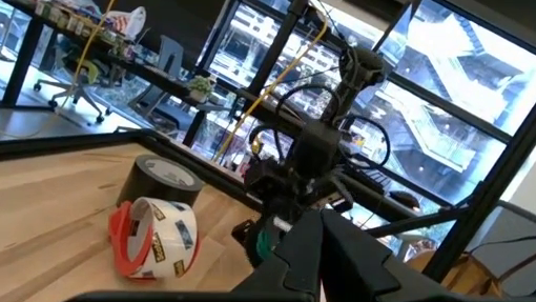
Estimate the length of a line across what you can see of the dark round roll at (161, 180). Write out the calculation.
True span ≈ 11.0 cm
Edges: (126, 180), (200, 180)
Span in the image = 200 − 126 = 74 px
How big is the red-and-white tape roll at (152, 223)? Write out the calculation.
True span ≈ 8.4 cm
Edges: (154, 199), (154, 278)
Span in the image = 278 − 199 = 79 px
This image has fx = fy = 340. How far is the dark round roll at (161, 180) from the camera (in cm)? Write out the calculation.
Distance from the camera = focal length × true span ÷ span in the image = 340 × 11.0 ÷ 74 = 50.5 cm
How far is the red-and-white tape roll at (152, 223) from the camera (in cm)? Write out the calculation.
Distance from the camera = focal length × true span ÷ span in the image = 340 × 8.4 ÷ 79 = 36.2 cm
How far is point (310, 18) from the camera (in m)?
1.288
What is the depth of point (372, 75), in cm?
61.7
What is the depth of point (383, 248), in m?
0.074
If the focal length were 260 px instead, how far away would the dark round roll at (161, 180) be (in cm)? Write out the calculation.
Distance from the camera = focal length × true span ÷ span in the image = 260 × 11.0 ÷ 74 = 38.6 cm
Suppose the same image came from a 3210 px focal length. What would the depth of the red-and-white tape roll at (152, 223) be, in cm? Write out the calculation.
Distance from the camera = focal length × true span ÷ span in the image = 3210 × 8.4 ÷ 79 = 341.3 cm
